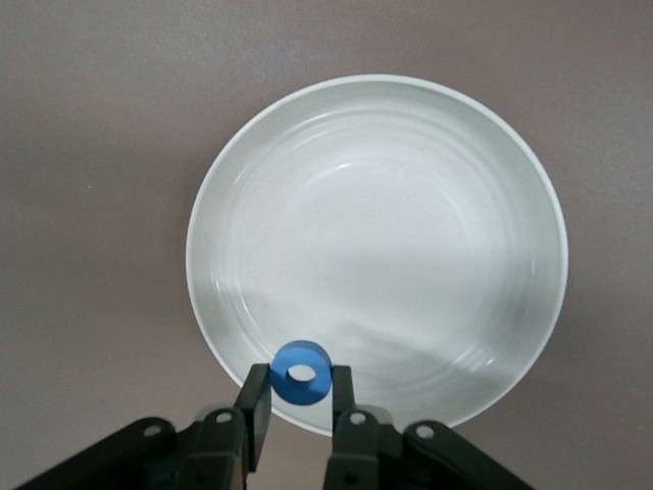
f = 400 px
Estimate the distance between the camera and the spot at <122, 148>. Measure in metres. No need to be exact. Digits only.
Answer: 0.23
Measure the spot at <178, 196> to the spot at <138, 290>, straight line. Measure in metres. No need to be exact. Digits only.
Answer: 0.07
Compute the depth of the spot at <279, 345> in camera coordinates. Measure in metres. No need to be exact. Digits only.
Answer: 0.24
whether the spot at <457, 68> is farther from the viewer than the spot at <138, 290>
Return a boolean.
Answer: false
How far away does the spot at <178, 196> sit from the point where this was shot in metres? No need to be exact. Digits only.
Answer: 0.23
